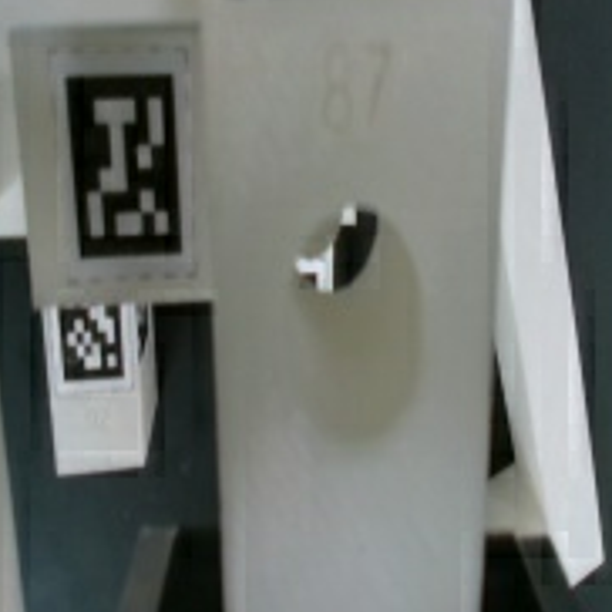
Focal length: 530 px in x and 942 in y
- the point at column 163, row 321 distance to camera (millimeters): 213
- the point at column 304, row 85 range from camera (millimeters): 60
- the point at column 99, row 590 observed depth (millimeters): 234
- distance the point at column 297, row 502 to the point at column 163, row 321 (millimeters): 153
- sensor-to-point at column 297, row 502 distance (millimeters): 72
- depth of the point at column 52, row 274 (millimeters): 104
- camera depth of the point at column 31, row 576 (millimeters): 230
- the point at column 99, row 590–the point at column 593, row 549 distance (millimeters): 206
